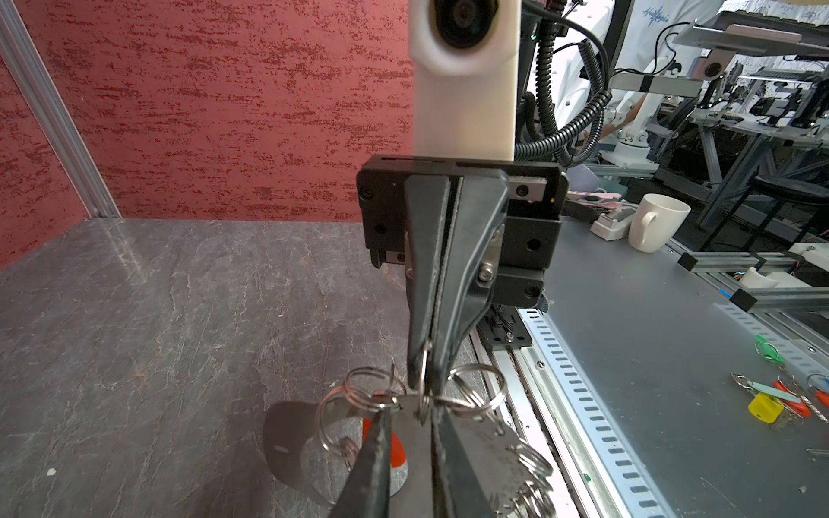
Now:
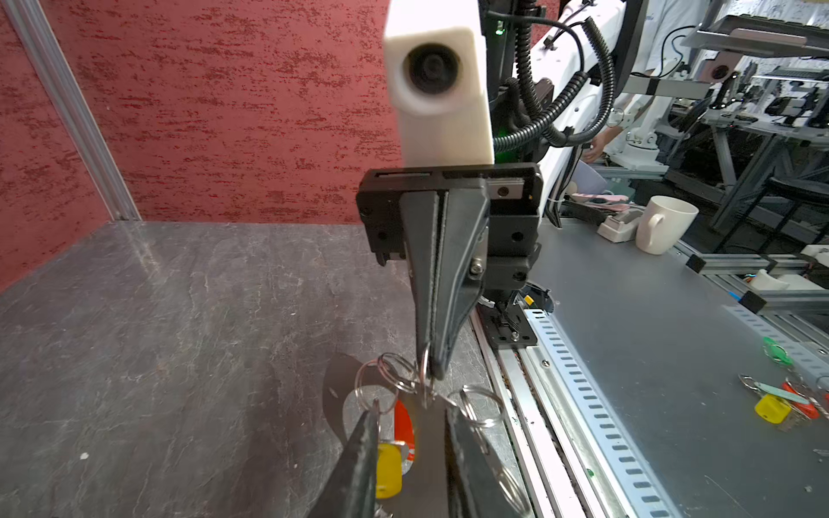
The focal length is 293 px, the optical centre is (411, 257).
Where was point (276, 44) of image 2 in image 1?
[262, 34]
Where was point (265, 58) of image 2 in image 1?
[250, 48]
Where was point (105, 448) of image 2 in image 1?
[75, 463]
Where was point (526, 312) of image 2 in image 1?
[520, 312]
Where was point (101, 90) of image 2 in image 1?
[74, 79]
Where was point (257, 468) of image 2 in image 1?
[240, 481]
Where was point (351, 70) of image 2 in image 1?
[341, 62]
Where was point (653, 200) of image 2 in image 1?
[646, 197]
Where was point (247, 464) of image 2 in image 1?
[230, 476]
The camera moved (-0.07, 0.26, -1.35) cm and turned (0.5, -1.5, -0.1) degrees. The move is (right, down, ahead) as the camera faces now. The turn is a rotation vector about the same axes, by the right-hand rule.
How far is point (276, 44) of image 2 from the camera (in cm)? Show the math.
Same point in image 1: (262, 34)
Lens distortion: small, but non-square pixels can throw off triangulation
Depth: about 54.1 cm
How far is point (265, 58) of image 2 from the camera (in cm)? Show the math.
Same point in image 1: (250, 48)
Lens distortion: small, but non-square pixels can throw off triangulation
Depth: about 55.1 cm
